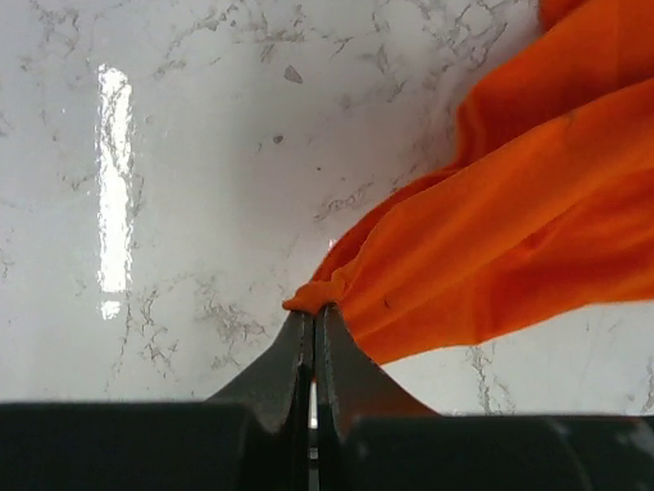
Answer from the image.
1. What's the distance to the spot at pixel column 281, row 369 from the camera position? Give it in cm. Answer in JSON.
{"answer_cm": 9.3}
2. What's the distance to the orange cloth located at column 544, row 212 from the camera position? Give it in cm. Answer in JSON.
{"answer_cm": 27.2}
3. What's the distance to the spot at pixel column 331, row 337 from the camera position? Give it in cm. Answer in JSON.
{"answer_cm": 11.2}
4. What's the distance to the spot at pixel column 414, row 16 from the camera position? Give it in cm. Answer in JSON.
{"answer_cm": 26.3}
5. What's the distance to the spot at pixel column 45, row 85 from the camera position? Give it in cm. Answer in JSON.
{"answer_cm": 23.3}
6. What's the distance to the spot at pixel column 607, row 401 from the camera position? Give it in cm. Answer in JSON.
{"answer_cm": 38.4}
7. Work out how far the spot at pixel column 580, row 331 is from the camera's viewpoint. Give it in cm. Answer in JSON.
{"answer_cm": 35.5}
